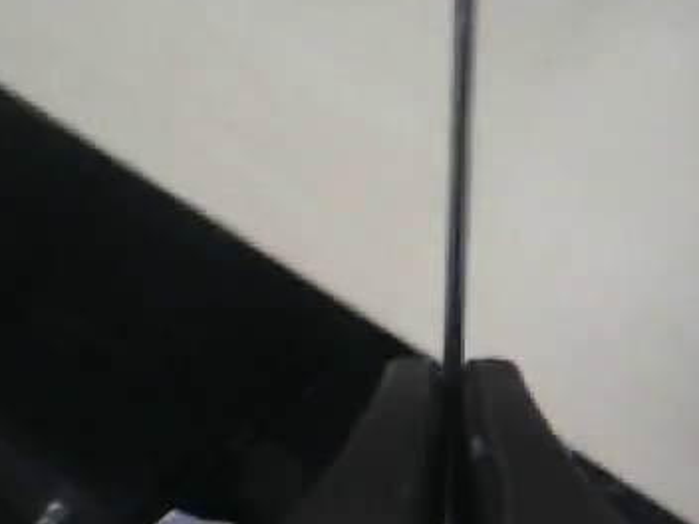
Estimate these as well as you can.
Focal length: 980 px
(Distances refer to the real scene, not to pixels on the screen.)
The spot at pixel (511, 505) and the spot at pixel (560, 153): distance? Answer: 0.108 meters.
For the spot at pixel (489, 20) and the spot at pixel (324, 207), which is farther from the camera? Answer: The spot at pixel (324, 207).
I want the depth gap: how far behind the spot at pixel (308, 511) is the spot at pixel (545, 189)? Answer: 0.102 meters.
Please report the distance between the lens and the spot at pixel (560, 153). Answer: 0.181 meters.
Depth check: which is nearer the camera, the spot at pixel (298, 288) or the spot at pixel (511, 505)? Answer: The spot at pixel (511, 505).
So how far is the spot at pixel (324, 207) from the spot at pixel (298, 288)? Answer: 0.031 meters.
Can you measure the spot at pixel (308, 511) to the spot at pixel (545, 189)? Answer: 0.115 meters.
